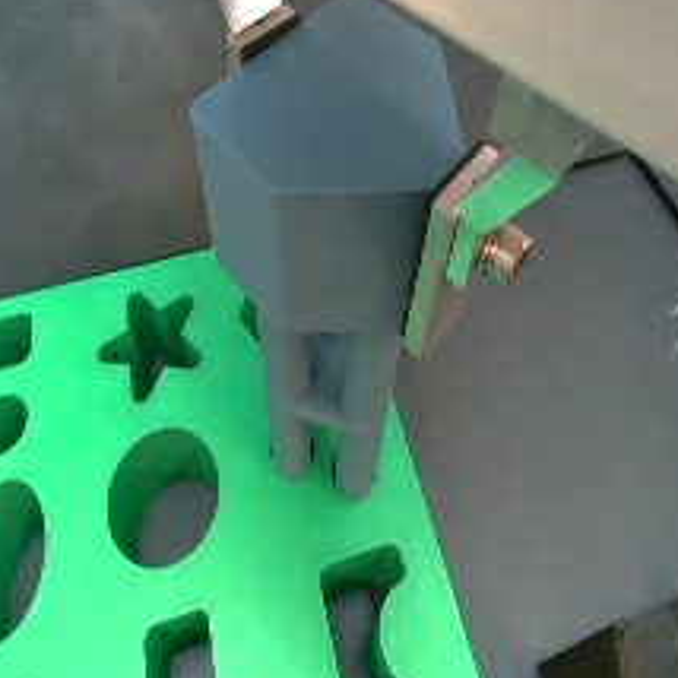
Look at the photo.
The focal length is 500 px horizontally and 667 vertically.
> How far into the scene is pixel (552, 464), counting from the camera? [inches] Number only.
12.3
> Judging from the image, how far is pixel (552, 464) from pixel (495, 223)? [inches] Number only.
9.4
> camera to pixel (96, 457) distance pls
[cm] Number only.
23.9
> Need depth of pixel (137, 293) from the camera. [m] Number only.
0.285
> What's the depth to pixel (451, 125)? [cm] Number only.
13.1
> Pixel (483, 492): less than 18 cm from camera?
no
